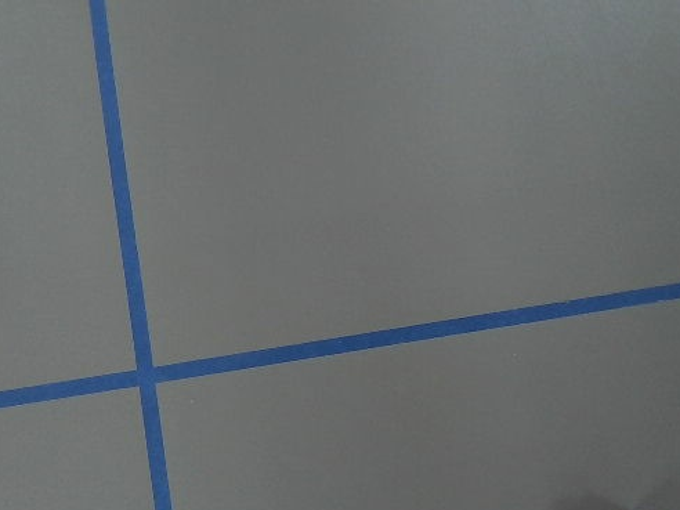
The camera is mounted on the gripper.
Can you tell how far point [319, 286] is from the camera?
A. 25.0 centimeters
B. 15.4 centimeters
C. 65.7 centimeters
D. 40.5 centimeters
D

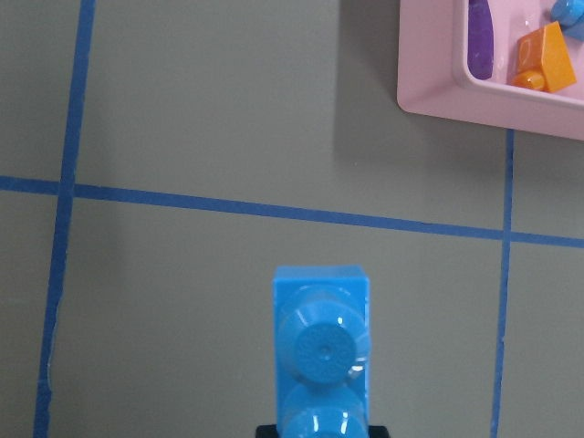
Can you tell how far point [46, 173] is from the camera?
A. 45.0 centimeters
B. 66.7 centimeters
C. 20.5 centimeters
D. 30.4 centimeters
D

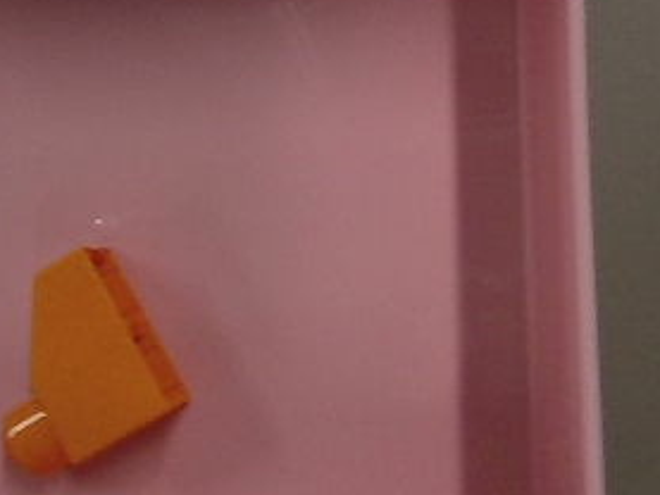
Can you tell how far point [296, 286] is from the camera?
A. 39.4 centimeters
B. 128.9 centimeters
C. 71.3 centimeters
A

